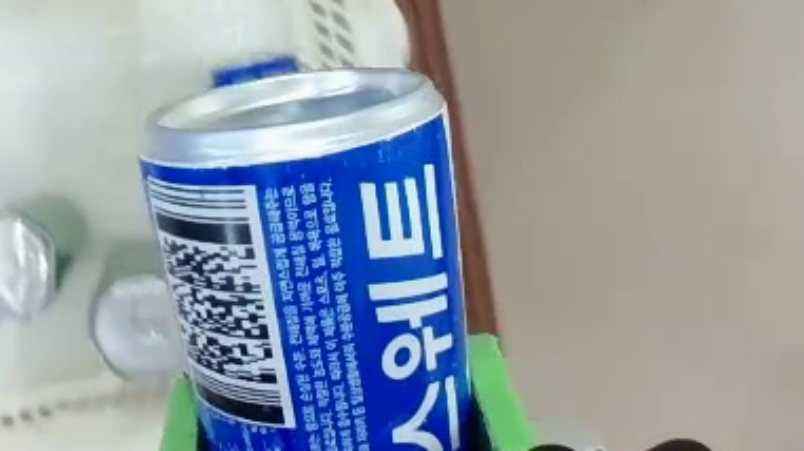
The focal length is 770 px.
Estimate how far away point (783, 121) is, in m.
0.587
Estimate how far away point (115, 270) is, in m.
0.459
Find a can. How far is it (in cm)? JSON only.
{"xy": [300, 188], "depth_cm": 10.4}
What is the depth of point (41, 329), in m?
0.447
